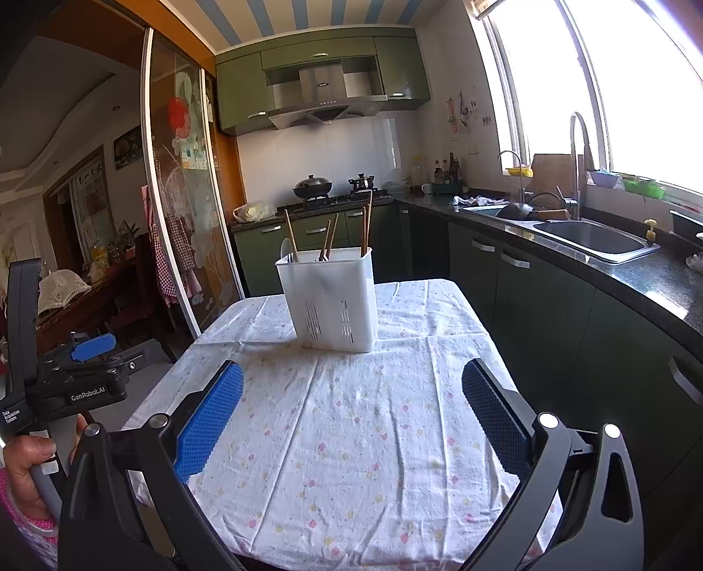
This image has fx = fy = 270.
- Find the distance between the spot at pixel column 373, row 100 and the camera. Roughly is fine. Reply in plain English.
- Its depth is about 6 ft.
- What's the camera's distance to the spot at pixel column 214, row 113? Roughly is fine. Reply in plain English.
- That's 6 ft.
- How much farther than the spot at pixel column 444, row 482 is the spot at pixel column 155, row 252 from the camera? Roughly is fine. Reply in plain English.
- Approximately 4 ft.
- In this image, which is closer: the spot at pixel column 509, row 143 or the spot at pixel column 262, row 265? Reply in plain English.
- Going with the spot at pixel column 509, row 143.
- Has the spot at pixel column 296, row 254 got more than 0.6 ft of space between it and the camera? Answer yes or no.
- Yes.
